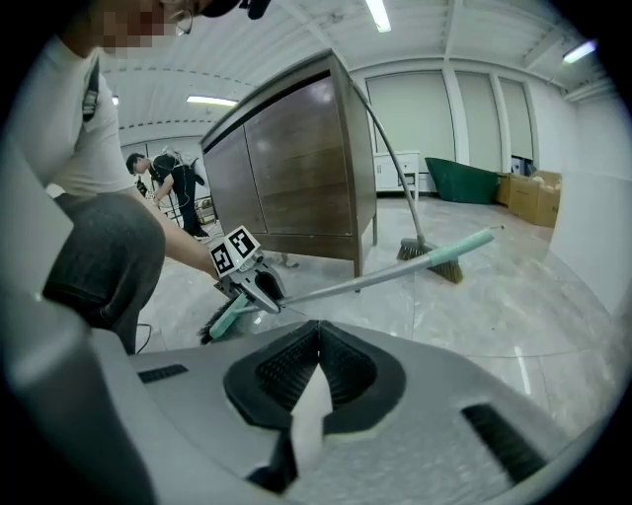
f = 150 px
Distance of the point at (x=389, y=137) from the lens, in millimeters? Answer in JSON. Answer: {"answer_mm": 2441}
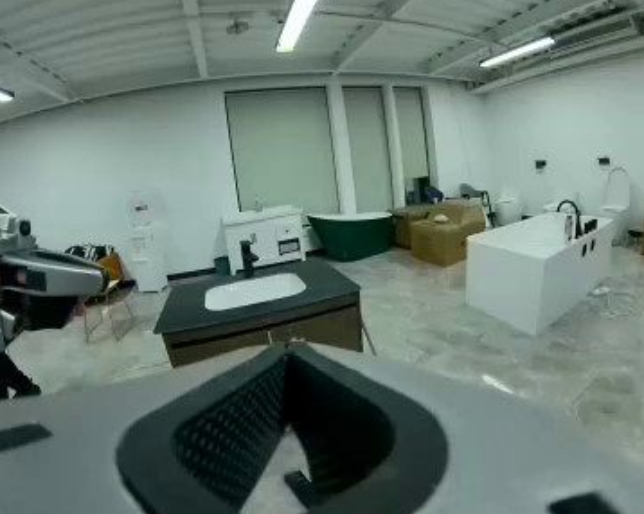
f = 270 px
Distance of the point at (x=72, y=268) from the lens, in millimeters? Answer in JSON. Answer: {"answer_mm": 200}
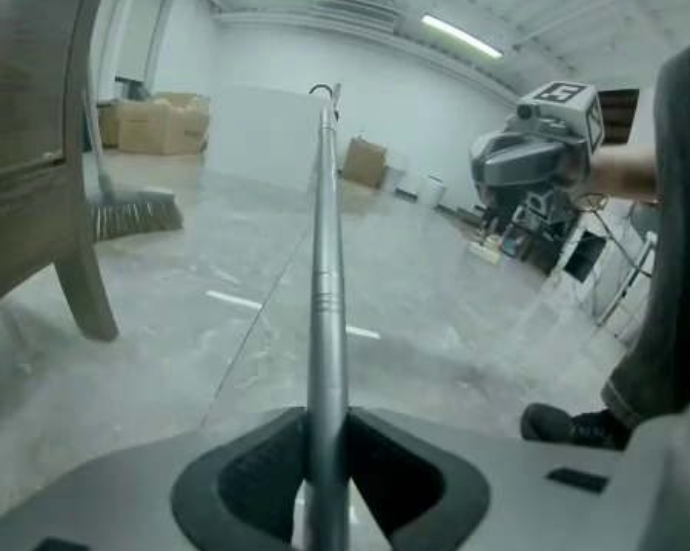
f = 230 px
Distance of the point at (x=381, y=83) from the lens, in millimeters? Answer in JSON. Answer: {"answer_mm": 3668}
